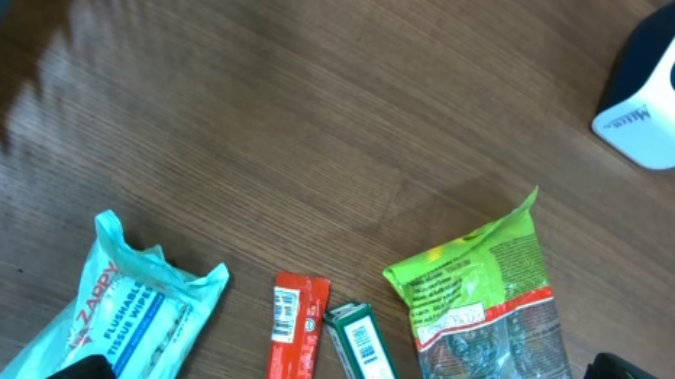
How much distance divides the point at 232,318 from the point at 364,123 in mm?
158

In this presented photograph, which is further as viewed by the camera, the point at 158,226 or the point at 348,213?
the point at 348,213

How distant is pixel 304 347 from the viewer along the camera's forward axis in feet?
0.943

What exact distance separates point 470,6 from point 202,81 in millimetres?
220

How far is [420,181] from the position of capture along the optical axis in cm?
34.1

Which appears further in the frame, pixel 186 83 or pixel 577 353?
pixel 577 353

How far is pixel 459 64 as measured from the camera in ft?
1.203

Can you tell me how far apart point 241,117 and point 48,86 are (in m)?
0.109

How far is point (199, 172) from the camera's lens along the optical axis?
0.295 metres

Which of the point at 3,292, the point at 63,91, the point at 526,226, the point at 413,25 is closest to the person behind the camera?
the point at 3,292

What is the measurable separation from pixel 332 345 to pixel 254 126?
0.151 m

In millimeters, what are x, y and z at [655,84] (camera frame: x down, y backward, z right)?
(-78, -344, 237)

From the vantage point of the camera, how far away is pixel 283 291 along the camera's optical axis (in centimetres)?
29.3

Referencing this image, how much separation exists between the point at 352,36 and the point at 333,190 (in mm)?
113

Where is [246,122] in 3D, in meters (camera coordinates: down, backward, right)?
(-0.043, -0.308, -0.058)

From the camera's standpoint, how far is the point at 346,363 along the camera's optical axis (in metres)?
0.282

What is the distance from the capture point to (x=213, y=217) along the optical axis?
0.293m

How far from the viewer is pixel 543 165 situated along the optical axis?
378 millimetres

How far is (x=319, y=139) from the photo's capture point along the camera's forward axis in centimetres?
32.2

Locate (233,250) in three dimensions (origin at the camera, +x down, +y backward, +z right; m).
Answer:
(0.039, -0.293, -0.064)

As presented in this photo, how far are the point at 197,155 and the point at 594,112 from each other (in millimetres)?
331

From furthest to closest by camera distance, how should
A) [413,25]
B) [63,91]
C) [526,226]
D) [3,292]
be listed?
[413,25]
[526,226]
[63,91]
[3,292]

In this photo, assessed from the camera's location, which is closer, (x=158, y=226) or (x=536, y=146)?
(x=158, y=226)
